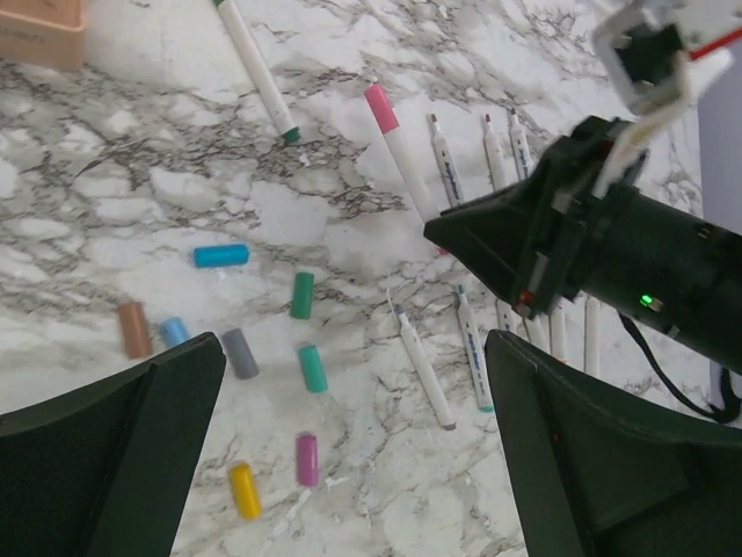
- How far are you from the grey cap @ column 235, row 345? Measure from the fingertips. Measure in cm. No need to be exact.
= 15
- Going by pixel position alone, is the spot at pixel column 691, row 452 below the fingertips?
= yes
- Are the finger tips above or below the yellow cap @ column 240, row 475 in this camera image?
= above
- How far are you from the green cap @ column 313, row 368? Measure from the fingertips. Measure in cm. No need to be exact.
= 16
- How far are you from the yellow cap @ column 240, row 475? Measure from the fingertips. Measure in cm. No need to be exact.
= 17
